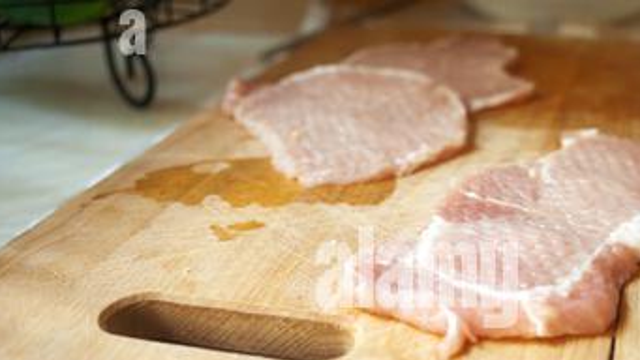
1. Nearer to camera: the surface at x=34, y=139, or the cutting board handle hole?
cutting board handle hole
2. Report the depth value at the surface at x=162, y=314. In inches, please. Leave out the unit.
21.4
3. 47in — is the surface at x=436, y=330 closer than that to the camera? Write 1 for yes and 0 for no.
1
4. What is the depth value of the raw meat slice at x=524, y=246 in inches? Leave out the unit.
21.7
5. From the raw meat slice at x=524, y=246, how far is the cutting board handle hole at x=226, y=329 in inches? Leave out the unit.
4.8
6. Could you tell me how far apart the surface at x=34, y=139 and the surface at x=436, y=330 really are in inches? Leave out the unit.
12.3
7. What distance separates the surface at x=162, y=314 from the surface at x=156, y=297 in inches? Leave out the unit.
0.3
